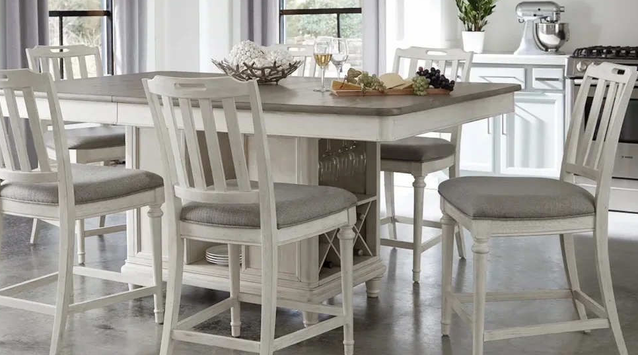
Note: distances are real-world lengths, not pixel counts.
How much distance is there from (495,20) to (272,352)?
4177mm

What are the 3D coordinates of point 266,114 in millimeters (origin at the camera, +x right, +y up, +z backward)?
(-169, 203, -3083)

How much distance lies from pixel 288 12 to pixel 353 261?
4.15 meters

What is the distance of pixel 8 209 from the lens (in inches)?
124

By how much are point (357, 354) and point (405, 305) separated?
0.60m

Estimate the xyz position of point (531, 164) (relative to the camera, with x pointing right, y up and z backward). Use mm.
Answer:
(1277, 77, -5776)

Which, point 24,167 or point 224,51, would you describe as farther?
point 224,51

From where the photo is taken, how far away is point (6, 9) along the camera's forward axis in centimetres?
585

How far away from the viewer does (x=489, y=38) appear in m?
6.42

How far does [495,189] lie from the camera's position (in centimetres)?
301

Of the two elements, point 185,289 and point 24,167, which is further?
point 185,289

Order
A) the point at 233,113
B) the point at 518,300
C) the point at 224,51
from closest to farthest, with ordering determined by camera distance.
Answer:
1. the point at 233,113
2. the point at 518,300
3. the point at 224,51

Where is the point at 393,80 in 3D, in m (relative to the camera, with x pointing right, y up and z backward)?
(0.27, 0.34, -3.40)

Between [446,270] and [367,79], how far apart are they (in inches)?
27.7

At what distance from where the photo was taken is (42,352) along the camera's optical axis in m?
3.12

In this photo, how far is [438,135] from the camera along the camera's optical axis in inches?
246

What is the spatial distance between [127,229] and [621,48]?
3.15 m

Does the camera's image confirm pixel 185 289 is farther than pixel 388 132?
Yes

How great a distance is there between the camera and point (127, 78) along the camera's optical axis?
4.16 metres

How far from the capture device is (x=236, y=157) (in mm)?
2660

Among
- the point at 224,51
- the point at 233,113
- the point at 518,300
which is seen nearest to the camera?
the point at 233,113

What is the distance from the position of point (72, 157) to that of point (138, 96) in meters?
1.05

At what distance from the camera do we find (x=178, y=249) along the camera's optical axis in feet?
9.30
